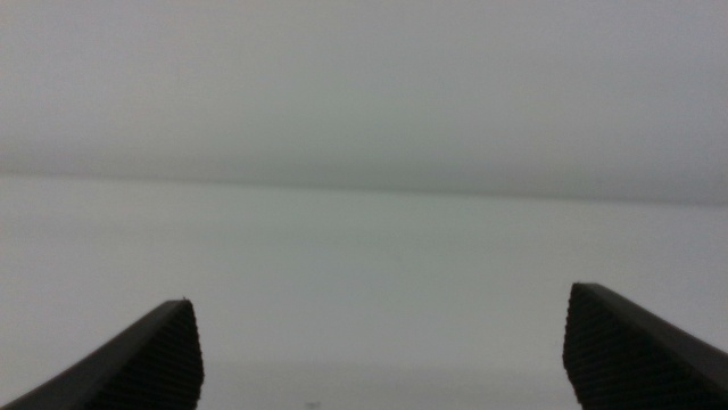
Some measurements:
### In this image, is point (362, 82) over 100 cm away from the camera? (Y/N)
N

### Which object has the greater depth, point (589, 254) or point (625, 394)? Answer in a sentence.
It would be point (589, 254).

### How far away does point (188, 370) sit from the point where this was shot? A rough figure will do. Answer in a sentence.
That's 11 cm.

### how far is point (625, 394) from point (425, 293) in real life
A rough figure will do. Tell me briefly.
approx 34 cm

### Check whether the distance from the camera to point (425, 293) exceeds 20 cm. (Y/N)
Y

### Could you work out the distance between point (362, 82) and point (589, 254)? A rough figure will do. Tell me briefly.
roughly 30 cm

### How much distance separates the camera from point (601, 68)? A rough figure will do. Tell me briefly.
57 cm.

